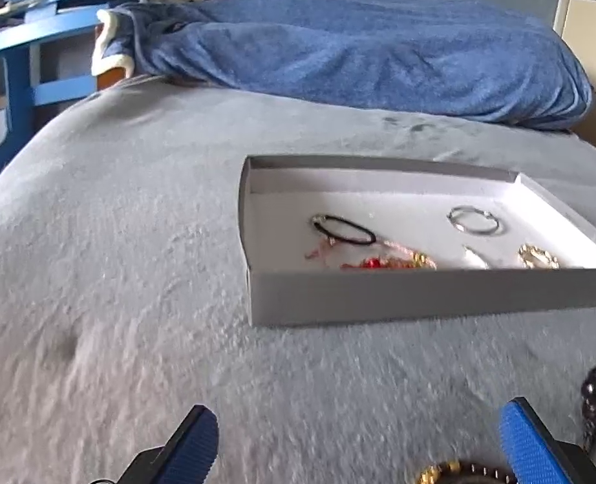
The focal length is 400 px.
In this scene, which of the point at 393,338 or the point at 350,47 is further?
the point at 350,47

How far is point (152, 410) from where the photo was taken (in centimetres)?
15.9

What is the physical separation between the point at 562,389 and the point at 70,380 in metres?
0.262

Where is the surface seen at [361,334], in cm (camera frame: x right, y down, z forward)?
(3.4, 5.0, 20.9)

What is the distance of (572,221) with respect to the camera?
31.2cm

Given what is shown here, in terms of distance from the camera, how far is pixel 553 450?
0.223 ft

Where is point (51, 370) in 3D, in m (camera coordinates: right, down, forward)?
(-0.133, 0.060, 0.173)

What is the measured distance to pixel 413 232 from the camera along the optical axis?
316mm

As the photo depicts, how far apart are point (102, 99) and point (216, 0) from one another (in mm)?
772

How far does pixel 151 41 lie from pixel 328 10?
53.1 cm

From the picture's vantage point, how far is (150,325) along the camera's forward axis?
0.687ft

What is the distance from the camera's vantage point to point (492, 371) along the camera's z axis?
185 millimetres

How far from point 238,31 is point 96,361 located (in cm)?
98.7

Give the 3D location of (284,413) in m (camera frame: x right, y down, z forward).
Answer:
(-0.008, 0.074, 0.162)

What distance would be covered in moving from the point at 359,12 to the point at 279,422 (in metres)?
1.224

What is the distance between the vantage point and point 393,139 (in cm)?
58.7

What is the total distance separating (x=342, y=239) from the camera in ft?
0.945

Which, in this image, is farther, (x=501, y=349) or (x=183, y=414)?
(x=501, y=349)

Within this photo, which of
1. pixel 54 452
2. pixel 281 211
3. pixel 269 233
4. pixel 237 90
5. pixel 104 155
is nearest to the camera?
pixel 54 452

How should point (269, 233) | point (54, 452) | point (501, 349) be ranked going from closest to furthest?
point (54, 452) → point (501, 349) → point (269, 233)

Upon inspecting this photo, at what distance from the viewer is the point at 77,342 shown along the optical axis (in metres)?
0.194

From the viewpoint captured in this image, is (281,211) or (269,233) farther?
(281,211)

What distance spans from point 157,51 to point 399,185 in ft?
2.663
